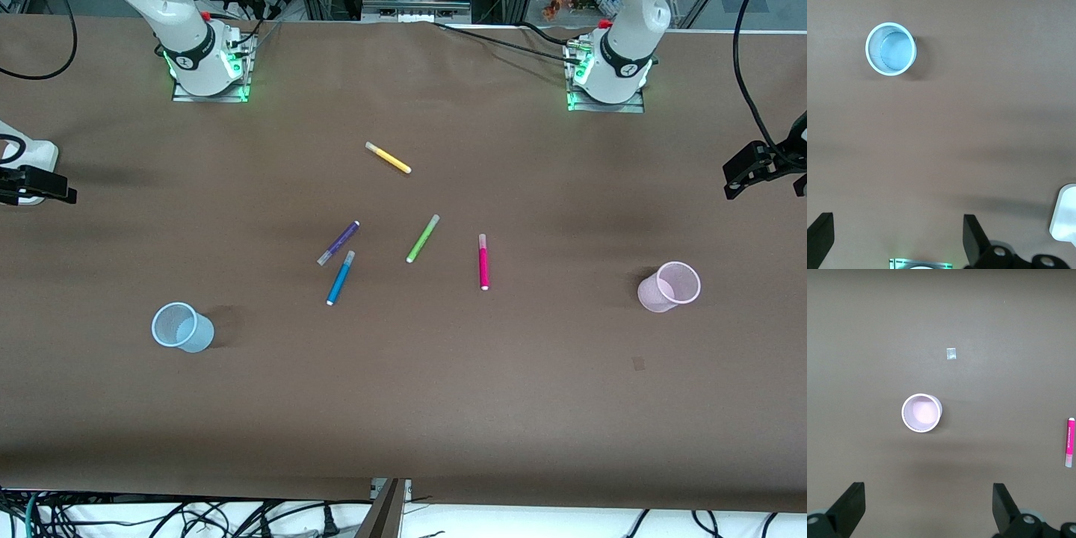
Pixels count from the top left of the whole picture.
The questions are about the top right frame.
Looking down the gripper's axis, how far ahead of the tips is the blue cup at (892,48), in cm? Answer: 34.7
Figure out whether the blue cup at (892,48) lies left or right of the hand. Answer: left
